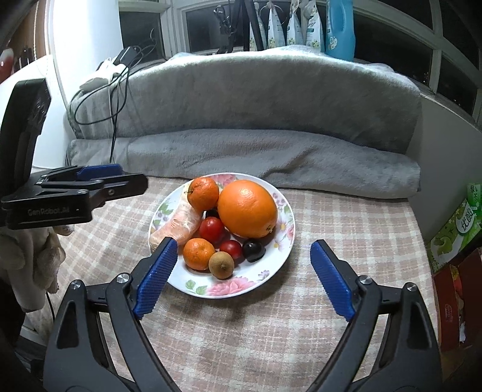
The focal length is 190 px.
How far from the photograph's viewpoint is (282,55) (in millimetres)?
209

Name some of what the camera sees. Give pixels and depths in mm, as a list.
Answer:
- brown fuzzy kiwi-like fruit (221, 264): 169 mm
- beige checked tablecloth (346, 229): 228 mm
- stem scar (190, 191): 215 mm
- long pale-orange peeled fruit segment (177, 226): 211 mm
- large round orange (246, 209): 190 mm
- rolled grey fleece blanket (270, 156): 282 mm

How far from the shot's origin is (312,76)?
0.21 metres

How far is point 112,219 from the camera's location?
0.877 ft

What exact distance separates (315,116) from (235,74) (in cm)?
13.8

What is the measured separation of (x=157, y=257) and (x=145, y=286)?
23 mm

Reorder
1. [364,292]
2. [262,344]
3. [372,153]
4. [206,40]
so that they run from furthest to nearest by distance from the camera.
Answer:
[206,40]
[372,153]
[262,344]
[364,292]

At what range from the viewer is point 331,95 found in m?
0.23

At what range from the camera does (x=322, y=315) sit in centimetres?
15.1

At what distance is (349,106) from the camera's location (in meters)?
0.23

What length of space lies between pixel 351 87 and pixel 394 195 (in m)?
0.19

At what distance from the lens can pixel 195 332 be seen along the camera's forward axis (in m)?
0.15

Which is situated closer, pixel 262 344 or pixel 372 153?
pixel 262 344

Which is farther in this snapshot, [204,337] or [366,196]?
[366,196]

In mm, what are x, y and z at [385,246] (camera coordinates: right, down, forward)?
(203, 80, 196)

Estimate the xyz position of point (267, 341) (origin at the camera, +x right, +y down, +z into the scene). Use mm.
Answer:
(25, 151, 139)

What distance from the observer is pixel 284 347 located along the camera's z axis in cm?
13.1

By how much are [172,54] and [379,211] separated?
3.789 ft
